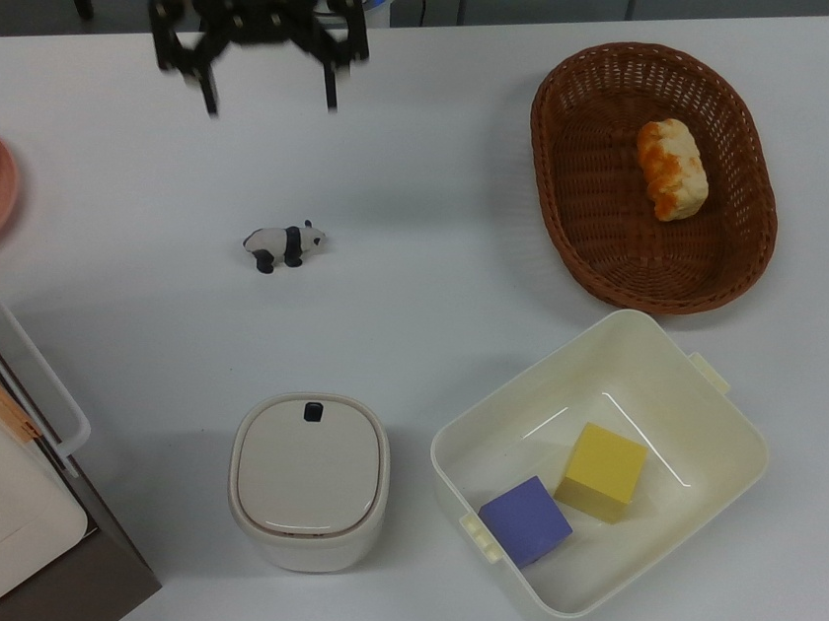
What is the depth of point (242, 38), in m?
0.608
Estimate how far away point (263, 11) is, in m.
0.591
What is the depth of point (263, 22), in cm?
59.8
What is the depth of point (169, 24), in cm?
59.3
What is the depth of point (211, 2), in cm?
58.3
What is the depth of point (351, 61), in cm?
62.9
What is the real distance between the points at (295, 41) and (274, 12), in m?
0.028
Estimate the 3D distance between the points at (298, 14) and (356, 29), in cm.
4.1
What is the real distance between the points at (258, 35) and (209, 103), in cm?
7.1
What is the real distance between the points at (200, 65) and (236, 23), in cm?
5.0
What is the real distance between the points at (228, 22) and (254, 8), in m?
0.020
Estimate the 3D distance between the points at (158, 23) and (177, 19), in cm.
1.3
